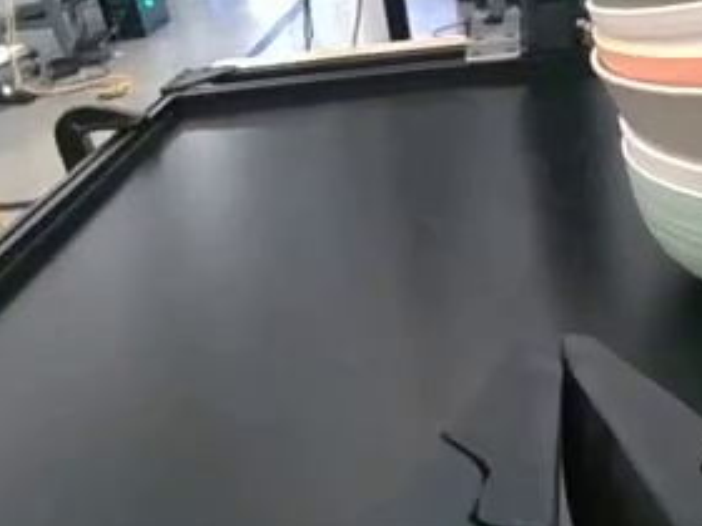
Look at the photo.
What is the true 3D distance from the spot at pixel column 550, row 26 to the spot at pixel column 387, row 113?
Around 175 mm

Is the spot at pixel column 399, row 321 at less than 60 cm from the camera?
Yes

